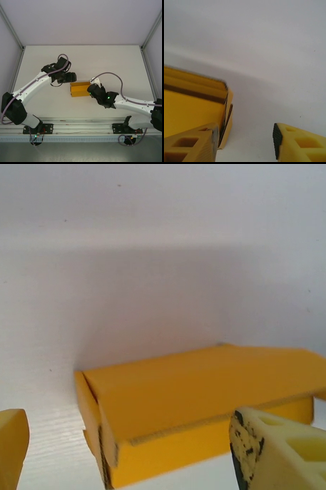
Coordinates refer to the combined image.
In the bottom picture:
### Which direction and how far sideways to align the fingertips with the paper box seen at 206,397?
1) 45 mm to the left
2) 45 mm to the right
2)

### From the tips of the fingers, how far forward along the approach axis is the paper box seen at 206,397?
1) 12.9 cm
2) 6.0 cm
2)

